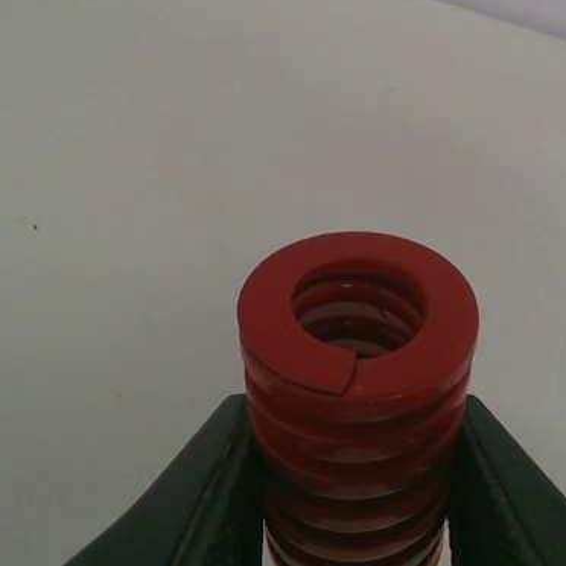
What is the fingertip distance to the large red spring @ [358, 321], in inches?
0.8 in

